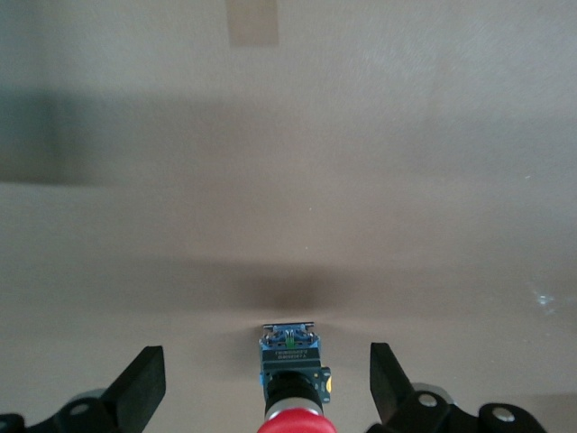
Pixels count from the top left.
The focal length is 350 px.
- wrist cam: the red button near (291, 366) above or below the jaws' center line, how far
- down by 2.0 centimeters
- am i left of the red button near (291, 366)
True or false?
- true
- Would a 3.6 centimeters advance of the TCP along its approach vector fall short of the red button near (291, 366)? True or false?
- false
